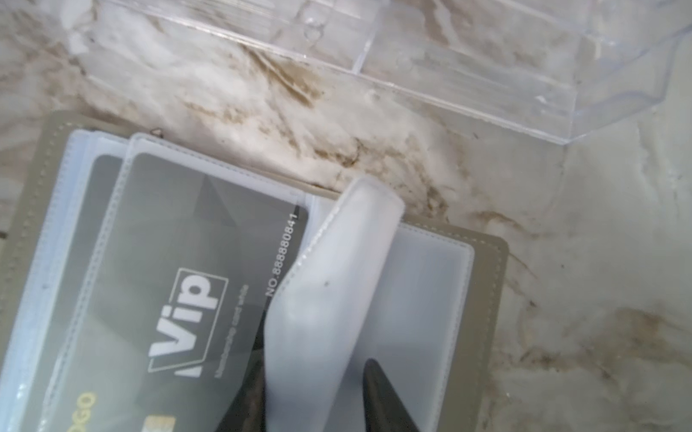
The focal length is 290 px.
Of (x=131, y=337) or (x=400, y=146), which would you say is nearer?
(x=131, y=337)

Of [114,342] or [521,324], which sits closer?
[114,342]

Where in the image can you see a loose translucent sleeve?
(335, 279)

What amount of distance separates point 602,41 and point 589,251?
0.287ft

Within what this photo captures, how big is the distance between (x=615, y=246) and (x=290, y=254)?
14.3cm

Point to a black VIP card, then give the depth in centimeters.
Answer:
(188,297), 8.9 centimeters

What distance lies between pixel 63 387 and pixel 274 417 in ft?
0.212

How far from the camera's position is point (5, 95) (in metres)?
0.081

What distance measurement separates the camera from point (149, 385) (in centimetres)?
8.5

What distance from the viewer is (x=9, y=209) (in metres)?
0.080

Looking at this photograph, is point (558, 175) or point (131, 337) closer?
point (131, 337)

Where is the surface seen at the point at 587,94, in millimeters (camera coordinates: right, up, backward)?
(105, 50, -137)

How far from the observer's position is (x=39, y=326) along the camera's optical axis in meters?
0.078

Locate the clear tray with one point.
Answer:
(490, 48)

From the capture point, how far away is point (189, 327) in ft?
0.291

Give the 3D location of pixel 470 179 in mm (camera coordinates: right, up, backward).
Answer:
(50, 14, -122)

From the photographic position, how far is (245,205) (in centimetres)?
9.6

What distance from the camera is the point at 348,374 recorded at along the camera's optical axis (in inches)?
3.99

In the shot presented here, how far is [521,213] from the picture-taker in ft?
0.419

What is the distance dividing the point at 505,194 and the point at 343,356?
0.090 meters
